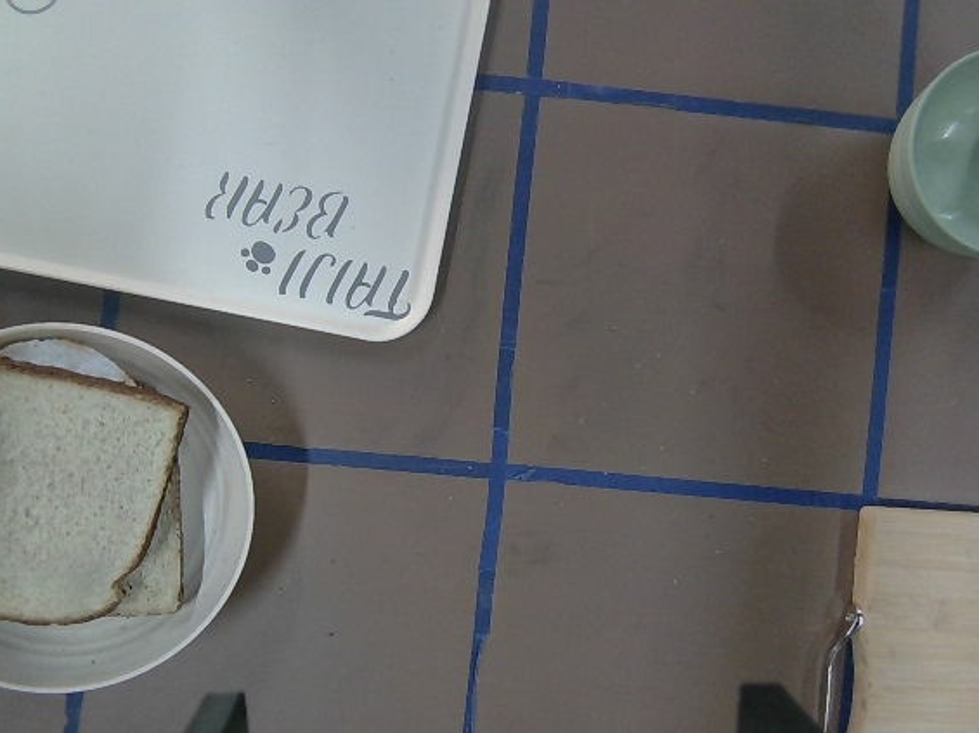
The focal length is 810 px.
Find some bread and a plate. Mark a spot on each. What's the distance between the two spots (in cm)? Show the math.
Bread: pixel (61, 463), depth: about 44.3 cm
Plate: pixel (106, 650), depth: about 47.6 cm
Gap across the image: about 11.3 cm
Depth gap = 47.6 - 44.3 = 3.3 cm
Distance = sqrt(gap across the image^2 + depth gap^2) = sqrt(11.3^2 + 3.3^2) = 11.8 cm
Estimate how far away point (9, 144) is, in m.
0.48
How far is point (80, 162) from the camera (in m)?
0.48
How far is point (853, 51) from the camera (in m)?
0.50
